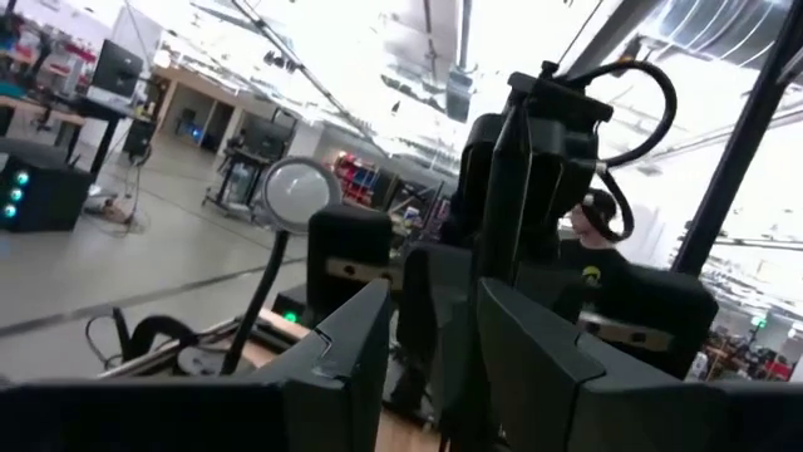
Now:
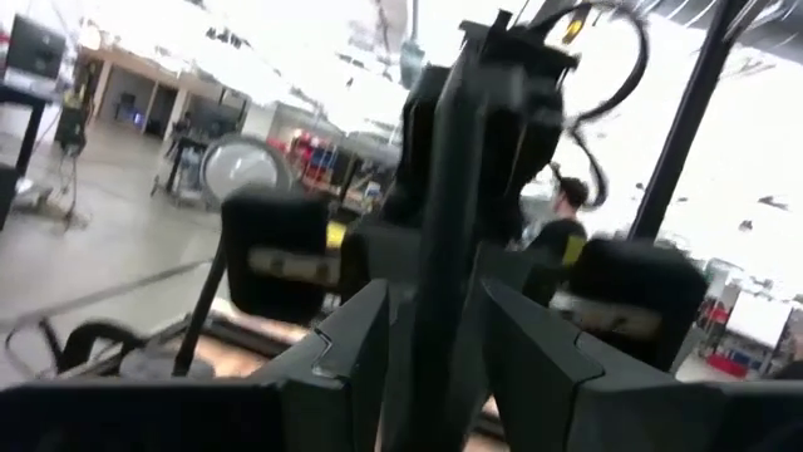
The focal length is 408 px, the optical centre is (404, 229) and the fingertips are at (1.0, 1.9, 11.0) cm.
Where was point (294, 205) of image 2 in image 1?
[365, 222]
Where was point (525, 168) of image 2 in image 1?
[560, 204]
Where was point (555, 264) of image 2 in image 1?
[584, 285]
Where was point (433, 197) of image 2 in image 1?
[485, 225]
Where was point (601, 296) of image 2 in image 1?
[622, 315]
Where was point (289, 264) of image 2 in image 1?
[358, 272]
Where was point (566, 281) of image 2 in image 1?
[592, 301]
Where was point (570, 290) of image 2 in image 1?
[595, 309]
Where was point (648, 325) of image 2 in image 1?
[662, 341]
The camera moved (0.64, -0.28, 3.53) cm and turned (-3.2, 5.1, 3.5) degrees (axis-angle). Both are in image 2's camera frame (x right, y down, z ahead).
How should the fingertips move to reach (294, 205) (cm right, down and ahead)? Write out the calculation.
Match in image 1: (365, 222)
Lens distortion: small
Corrected for the turn = (365, 222) rotated by (3.2, -5.1, -3.5) degrees = (327, 202)
Shift in x = 327 − 294 = 33 px
Pixels from centre = 327 − 404 = -77 px
Depth = (focal length × move right − pixels from centre × move ahead) ÷ shift = (408 × 0.64 − (-77) × 3.53) ÷ 33 = (261.12 − (-271.81)) ÷ 33 = 532.93 ÷ 33 = 16.1 cm
Right of the camera = (x − centre x) × depth ÷ focal length = (294 − 404) × 16.1 ÷ 408 = -4.3 cm
Down from the camera = (y − centre y) × depth ÷ focal length = (205 − 229) × 16.1 ÷ 408 = -0.9 cm
Offset = (right, down, depth) − fingertips = (-4.3, -0.9, 16.1) − (1.0, 1.9, 11.0) = (-5.3, -2.8, 5.1) cm
Is that point where the fingertips would close? no
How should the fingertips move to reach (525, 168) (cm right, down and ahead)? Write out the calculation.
Match in image 1: (560, 204)
Lens distortion: small
Corrected for the turn = (560, 204) rotated by (3.2, -5.1, -3.5) degrees = (518, 174)
Shift in x = 518 − 525 = -7 px, too small to triangulate
Depth ≈ 15.9 cm
Right of the camera = (x − centre x) × depth ÷ focal length = (525 − 404) × 15.9 ÷ 408 = 4.7 cm
Down from the camera = (y − centre y) × depth ÷ focal length = (168 − 229) × 15.9 ÷ 408 = -2.4 cm
Offset = (right, down, depth) − fingertips = (4.7, -2.4, 15.9) − (1.0, 1.9, 11.0) = (3.7, -4.3, 4.9) cm
Is that point where the fingertips would close? no
